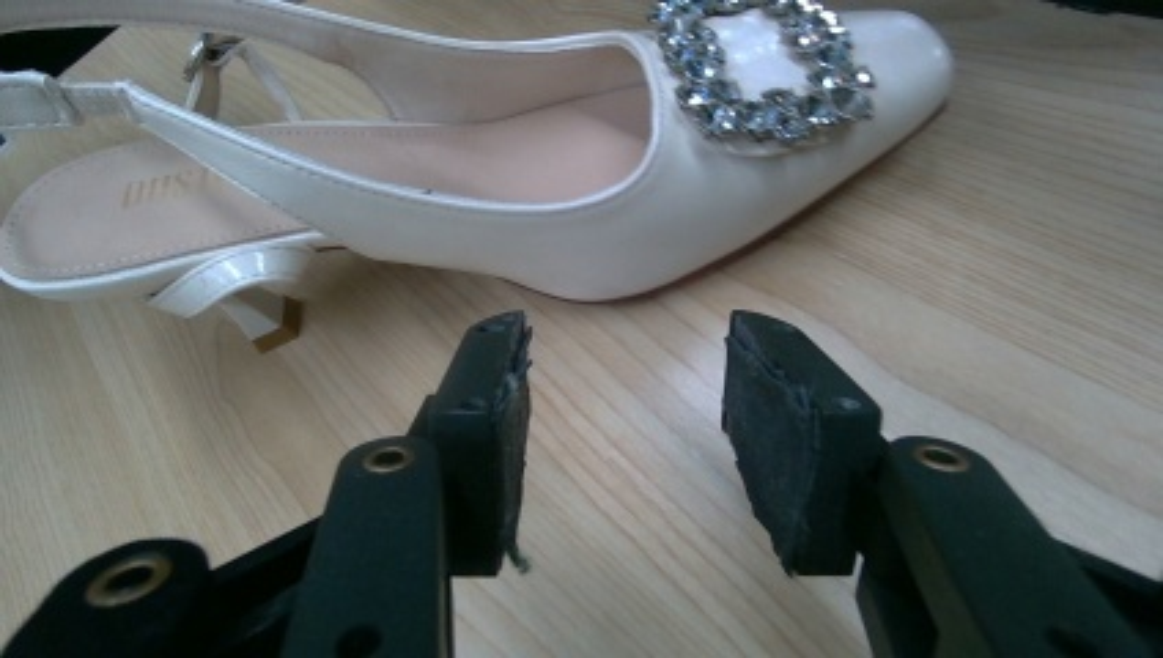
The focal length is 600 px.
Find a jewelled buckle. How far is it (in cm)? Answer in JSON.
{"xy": [785, 116], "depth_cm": 12.8}
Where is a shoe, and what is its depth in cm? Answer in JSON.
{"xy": [582, 160], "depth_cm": 17.7}
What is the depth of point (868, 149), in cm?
14.8
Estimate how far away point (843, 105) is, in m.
0.13
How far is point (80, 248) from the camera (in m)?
0.14
